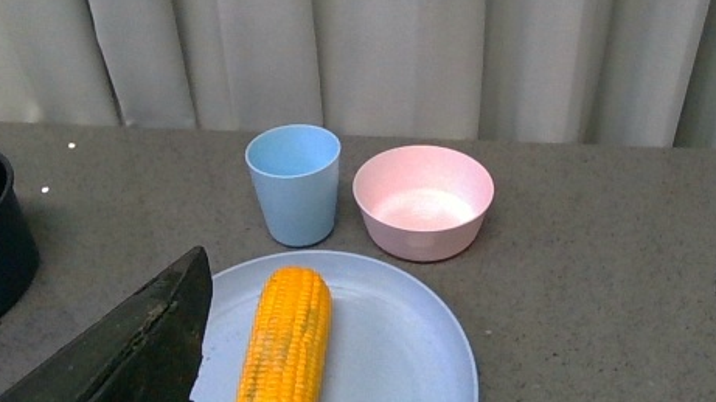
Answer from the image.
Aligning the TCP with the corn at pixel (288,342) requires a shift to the left.
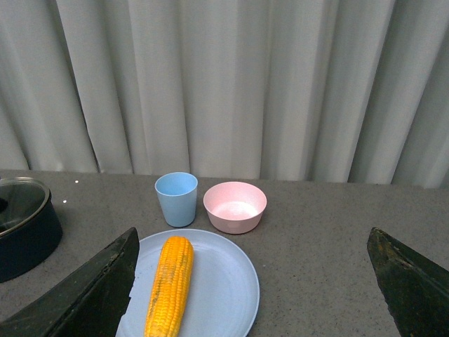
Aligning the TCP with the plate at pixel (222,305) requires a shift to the left.
